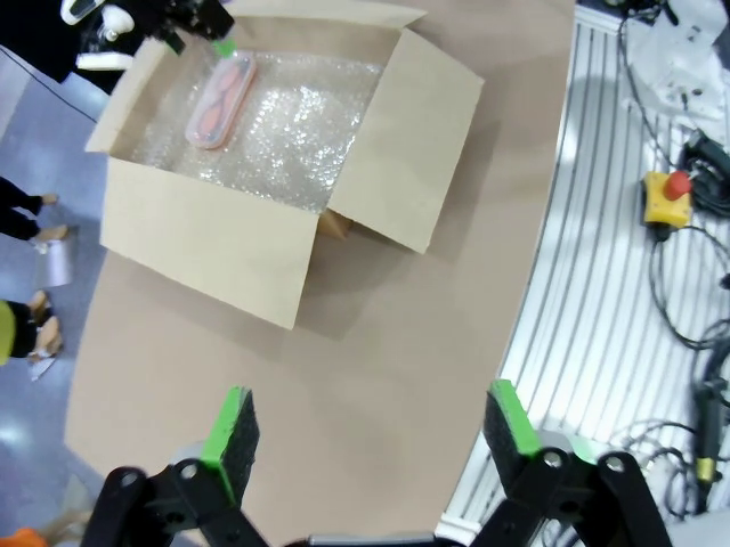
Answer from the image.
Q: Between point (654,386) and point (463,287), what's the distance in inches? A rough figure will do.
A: 15in
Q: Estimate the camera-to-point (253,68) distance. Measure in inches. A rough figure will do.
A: 22in
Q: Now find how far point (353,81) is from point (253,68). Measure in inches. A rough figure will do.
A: 6in
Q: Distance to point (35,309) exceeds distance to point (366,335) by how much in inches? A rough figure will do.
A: 44in
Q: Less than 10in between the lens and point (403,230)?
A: no
